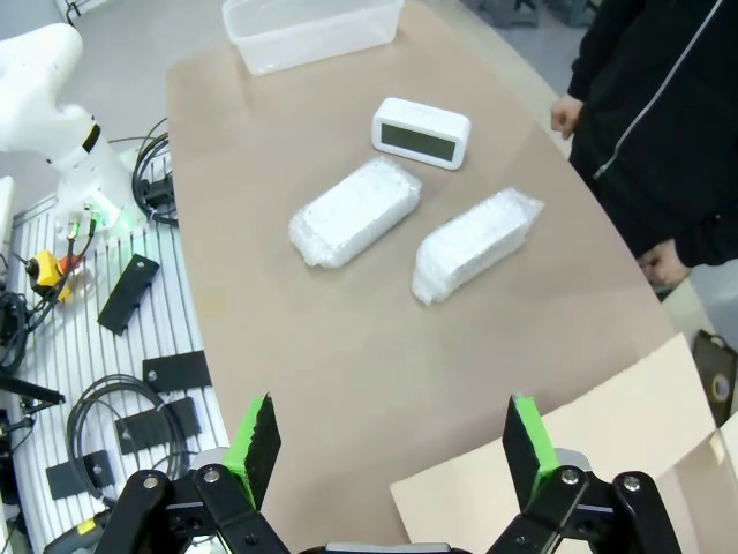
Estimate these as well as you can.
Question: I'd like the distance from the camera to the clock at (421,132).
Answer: 54.3 centimetres

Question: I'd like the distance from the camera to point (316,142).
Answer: 61.9 centimetres

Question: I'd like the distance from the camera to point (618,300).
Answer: 50.2 centimetres

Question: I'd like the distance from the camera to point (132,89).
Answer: 201.2 centimetres

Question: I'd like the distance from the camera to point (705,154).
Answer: 44.1 centimetres

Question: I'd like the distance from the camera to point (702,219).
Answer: 51.8 centimetres

